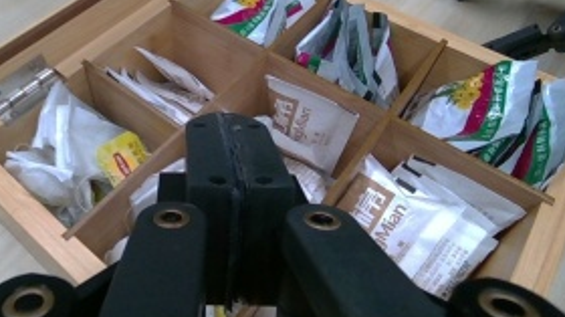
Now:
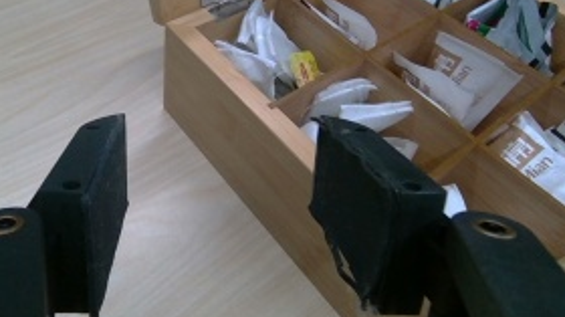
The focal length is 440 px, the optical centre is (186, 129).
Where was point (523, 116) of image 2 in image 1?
[368, 160]
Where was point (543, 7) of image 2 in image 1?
[376, 17]
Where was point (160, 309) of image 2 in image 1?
out of view
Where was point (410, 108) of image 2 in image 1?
hidden
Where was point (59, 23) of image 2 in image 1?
out of view
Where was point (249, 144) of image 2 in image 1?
[62, 276]
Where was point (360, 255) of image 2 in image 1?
on the gripper
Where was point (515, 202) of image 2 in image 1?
hidden
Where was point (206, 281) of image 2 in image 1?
out of view
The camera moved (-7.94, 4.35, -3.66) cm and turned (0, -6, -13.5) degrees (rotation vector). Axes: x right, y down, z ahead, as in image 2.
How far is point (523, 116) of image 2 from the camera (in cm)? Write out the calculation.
In image 1: (368, 160)
Lens distortion: small
With the camera's turn undone = (368, 160) rotated by (0, 6, 13.5) degrees = (411, 211)
Disparity in x = 411 - 523 = -112 px
Pixels from centre = 411 - 186 = 225 px
Depth = (focal length * move right - pixels from centre * move ahead) / disparity = (440 * (-7.94) - 225 * (-3.66)) / (-112) = (-3493.6 - (-823.5)) / (-112) = -2670.1 / (-112) = 23.8 cm
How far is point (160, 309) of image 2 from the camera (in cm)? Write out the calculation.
In image 1: out of view, so can't triangulate
Estimated depth: about 22.7 cm
